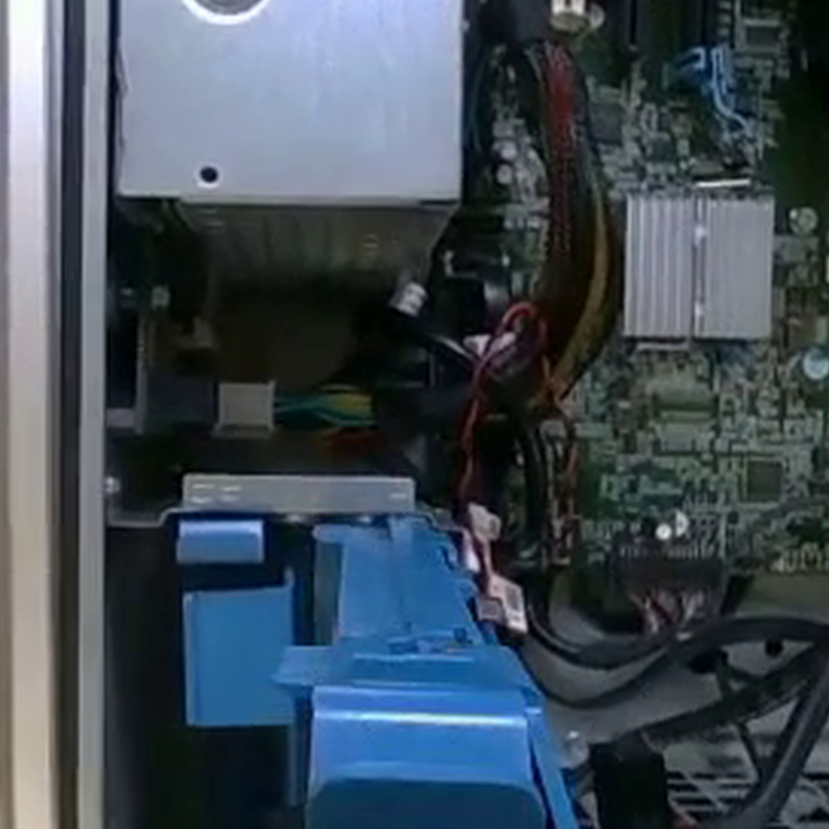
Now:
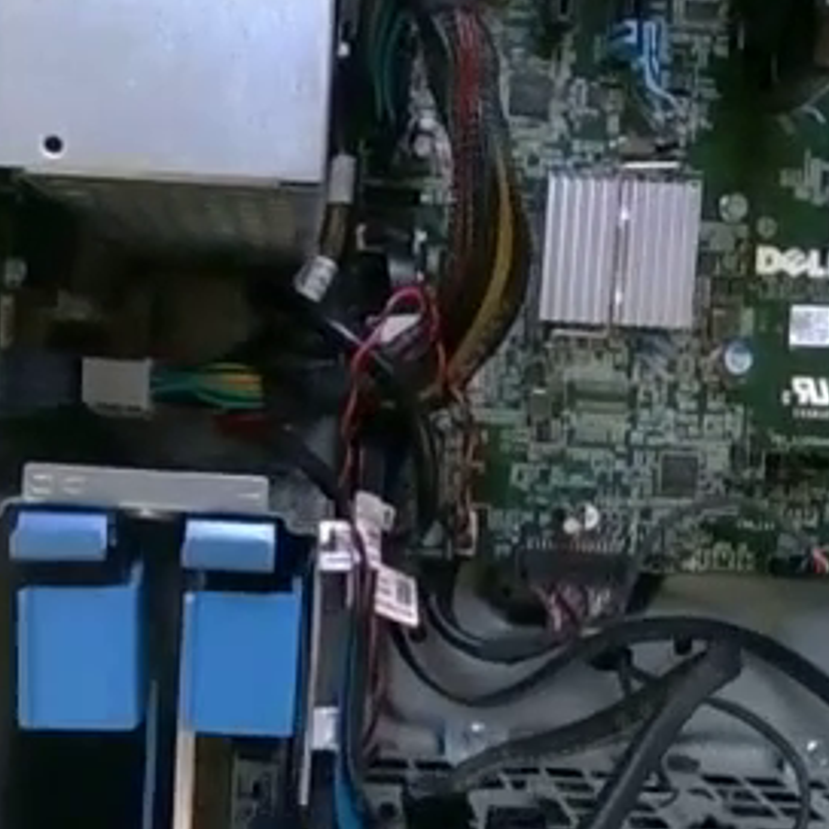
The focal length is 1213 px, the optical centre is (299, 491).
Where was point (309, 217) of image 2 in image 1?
[428, 239]
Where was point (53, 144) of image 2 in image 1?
[208, 175]
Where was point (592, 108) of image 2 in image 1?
[663, 132]
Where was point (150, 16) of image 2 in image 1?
[295, 54]
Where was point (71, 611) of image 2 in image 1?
[233, 611]
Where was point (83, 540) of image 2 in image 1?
[243, 544]
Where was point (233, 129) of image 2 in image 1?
[375, 154]
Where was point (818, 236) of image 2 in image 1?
out of view
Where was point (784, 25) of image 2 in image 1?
out of view
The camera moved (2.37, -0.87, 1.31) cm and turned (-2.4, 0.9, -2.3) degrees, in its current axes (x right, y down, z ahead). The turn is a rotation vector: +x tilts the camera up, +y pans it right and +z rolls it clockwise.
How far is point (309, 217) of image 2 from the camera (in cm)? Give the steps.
Match in image 1: (428, 239)
Lens distortion: small
With the camera's turn undone = (428, 239) rotated by (2.4, -0.9, 2.3) degrees = (421, 191)
Parallax in x = 421 - 309 = 112 px
Pixels from centre = 421 - 299 = 122 px
Depth = (focal length * move right - pixels from centre * move ahead) / parallax = (1213 * 2.37 - 122 * 1.31) / 112 = (2874.81 - 159.82) / 112 = 2714.99 / 112 = 24.2 cm
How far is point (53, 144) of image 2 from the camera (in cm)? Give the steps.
Match in image 1: (208, 175)
Lens distortion: small
With the camera's turn undone = (208, 175) rotated by (2.4, -0.9, 2.3) degrees = (202, 116)
Parallax in x = 202 - 53 = 149 px
Pixels from centre = 202 - 299 = -97 px
Depth = (focal length * move right - pixels from centre * move ahead) / parallax = (1213 * 2.37 - (-97) * 1.31) / 149 = (2874.81 - (-127.07)) / 149 = 3001.88 / 149 = 20.1 cm
